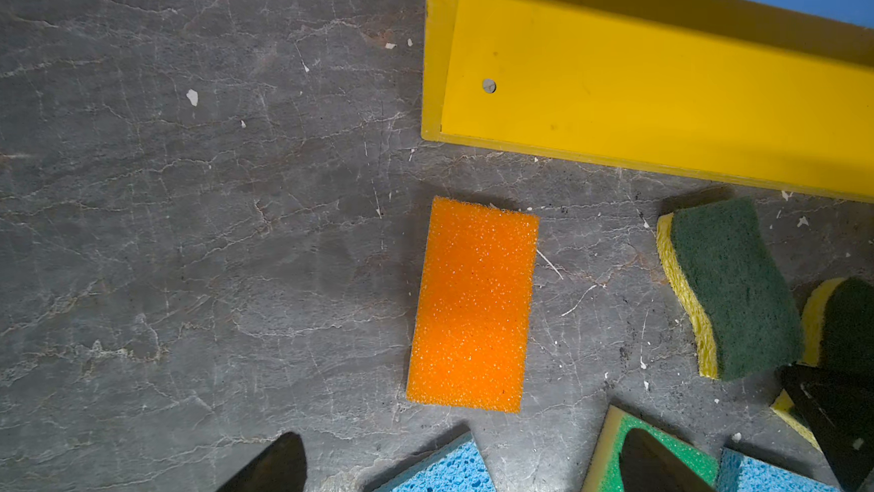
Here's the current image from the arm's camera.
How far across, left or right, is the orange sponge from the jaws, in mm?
Close to 5 mm to the right.
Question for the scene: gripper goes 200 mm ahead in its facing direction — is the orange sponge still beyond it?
No.
